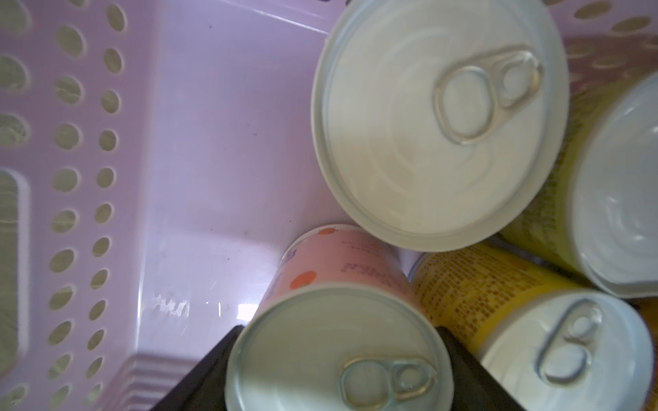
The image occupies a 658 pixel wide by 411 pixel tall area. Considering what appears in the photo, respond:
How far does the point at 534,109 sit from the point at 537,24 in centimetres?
2.2

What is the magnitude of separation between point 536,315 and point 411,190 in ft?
0.210

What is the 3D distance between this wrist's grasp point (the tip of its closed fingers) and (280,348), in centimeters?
2.9

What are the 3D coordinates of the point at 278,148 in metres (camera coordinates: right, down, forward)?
(-0.031, -0.029, 0.125)

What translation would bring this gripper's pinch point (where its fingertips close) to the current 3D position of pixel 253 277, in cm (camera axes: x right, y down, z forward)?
(-5.0, -1.1, 4.2)

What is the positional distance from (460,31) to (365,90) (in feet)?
0.100

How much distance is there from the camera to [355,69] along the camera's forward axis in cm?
6.6

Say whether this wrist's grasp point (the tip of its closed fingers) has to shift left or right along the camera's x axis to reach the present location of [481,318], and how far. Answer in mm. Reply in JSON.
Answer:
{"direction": "right", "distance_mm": 54}

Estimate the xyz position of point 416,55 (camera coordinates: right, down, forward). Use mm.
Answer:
(23, -40, 66)

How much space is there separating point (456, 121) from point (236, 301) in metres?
0.141

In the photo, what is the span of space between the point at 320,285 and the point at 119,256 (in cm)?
12.1

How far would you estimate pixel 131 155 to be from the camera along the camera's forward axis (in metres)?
0.116

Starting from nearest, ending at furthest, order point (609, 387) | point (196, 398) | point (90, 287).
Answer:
point (196, 398)
point (609, 387)
point (90, 287)

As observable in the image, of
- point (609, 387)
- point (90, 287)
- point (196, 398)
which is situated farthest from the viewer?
point (90, 287)

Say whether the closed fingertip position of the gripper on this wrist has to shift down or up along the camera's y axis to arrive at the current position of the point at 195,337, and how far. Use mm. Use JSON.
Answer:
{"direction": "down", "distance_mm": 24}

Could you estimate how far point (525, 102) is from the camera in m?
0.070

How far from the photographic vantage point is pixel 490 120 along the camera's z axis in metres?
0.070

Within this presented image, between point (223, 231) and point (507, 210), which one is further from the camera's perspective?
point (223, 231)

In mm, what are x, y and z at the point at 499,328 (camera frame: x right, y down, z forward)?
(59, 41, 83)

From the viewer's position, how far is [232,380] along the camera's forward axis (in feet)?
0.242

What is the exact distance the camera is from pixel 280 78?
11.9 cm

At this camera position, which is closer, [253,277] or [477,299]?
[477,299]

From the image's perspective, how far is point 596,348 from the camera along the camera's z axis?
0.087 meters

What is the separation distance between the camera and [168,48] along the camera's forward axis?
0.372 ft

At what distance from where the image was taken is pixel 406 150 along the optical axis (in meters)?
0.071

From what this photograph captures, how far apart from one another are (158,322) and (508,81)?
0.650 ft

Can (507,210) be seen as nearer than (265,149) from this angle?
Yes
